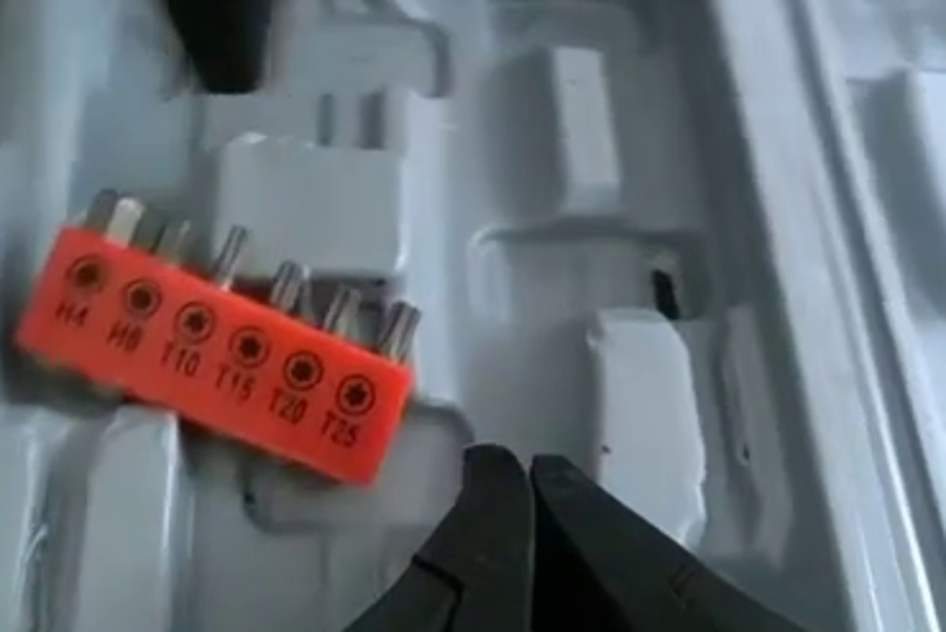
Quick check: width of the red bit holder? 0.019 m.
How long is the red bit holder physically? 0.054 m.
